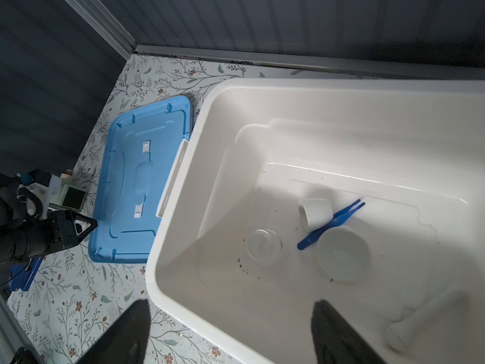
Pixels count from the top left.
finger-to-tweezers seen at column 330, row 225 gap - 26.2 cm
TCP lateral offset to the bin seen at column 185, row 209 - left: 4.8 cm
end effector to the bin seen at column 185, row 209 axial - 15.5 cm
